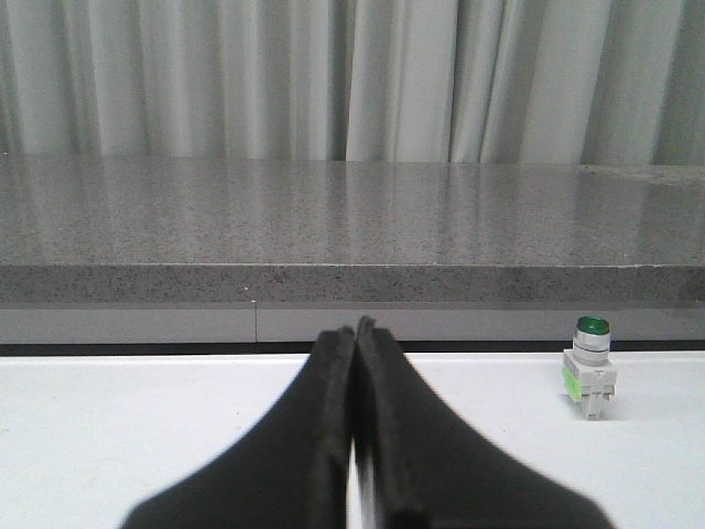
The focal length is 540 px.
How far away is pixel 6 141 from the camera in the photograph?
3.609 ft

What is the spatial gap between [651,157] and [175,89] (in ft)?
3.31

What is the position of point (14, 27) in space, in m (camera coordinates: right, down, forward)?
(-0.628, -0.395, 1.008)

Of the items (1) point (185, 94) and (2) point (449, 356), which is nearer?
(2) point (449, 356)

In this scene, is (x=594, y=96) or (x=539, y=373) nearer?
(x=539, y=373)

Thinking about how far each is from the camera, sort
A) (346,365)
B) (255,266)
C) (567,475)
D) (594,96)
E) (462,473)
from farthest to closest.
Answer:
(594,96) > (255,266) > (567,475) > (346,365) > (462,473)

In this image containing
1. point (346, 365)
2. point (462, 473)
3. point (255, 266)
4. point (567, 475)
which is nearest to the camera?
point (462, 473)

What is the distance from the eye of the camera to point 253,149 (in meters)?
1.11

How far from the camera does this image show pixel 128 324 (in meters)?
0.53

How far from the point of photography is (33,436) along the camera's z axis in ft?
1.36

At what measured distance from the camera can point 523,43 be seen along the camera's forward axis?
3.606ft

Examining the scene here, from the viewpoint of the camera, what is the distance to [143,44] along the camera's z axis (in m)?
1.07

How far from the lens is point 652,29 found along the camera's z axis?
3.686 ft

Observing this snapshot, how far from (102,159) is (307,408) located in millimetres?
1116

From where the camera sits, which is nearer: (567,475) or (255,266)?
(567,475)

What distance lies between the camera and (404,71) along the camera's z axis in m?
1.08

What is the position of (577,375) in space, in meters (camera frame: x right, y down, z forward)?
(0.181, 0.109, 0.440)

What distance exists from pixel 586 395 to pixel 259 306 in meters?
0.30

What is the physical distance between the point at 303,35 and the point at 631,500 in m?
0.95

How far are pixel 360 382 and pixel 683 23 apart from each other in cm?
128.3

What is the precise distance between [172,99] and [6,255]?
62.5cm

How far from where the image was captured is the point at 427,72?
42.18 inches

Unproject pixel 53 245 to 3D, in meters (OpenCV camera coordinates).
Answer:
(-0.304, 0.005, 0.552)
